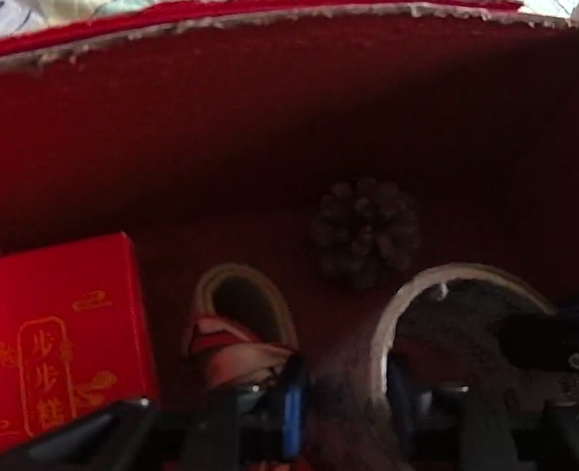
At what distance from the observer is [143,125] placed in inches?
7.15

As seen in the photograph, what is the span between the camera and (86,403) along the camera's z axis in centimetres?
17.1

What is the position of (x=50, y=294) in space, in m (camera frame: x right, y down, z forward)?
(-0.097, 0.023, 0.188)

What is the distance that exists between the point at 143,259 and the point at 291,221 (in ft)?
0.254

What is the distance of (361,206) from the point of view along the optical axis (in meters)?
0.221

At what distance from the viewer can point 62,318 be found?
0.605 ft

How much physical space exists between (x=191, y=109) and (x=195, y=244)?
88 millimetres

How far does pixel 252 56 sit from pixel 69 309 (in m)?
0.118

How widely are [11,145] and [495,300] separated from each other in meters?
0.181

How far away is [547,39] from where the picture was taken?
17.5 cm

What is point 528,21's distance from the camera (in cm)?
16.6

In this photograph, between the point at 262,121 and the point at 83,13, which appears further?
the point at 83,13

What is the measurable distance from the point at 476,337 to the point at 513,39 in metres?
0.116

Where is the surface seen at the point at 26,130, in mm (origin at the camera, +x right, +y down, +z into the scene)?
(-97, -38, 166)

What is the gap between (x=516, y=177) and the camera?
26.3cm

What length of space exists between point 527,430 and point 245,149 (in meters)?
0.158

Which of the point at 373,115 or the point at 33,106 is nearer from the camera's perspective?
the point at 33,106

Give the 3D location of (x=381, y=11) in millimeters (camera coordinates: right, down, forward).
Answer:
(29, -74, 154)

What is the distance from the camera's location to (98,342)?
181 mm

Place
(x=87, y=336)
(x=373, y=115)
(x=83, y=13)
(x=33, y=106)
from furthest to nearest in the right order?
(x=83, y=13)
(x=373, y=115)
(x=87, y=336)
(x=33, y=106)

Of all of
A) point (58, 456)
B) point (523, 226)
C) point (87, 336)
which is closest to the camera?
point (58, 456)

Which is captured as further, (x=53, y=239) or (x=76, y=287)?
(x=53, y=239)

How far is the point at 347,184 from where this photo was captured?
23.7 centimetres
